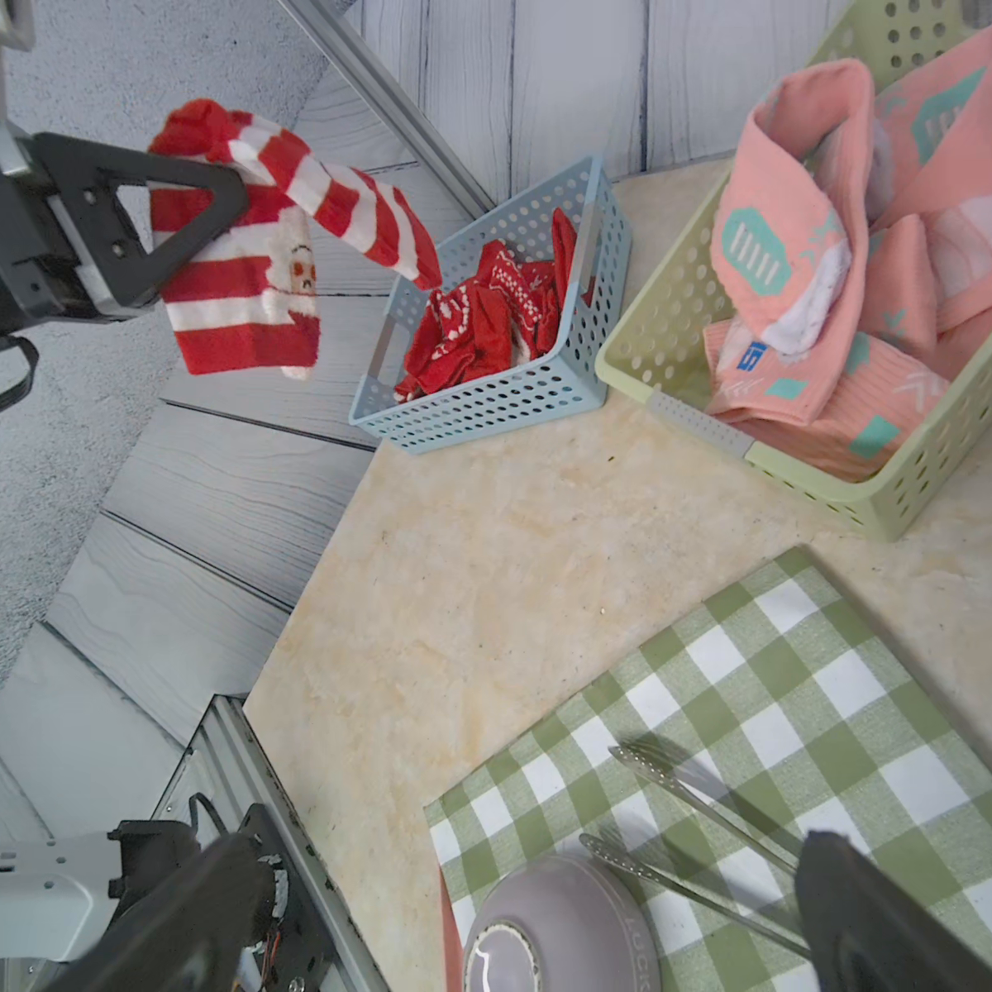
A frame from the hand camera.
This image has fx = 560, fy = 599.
Which direction and how far sideways to align the fingertips with the woven checked cloth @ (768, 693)? Tell me briefly. 0.128 metres to the right or so.
From the tips of the fingers, how far forward along the approach axis is the woven checked cloth? Tell me briefly. I'd say 0.172 metres.
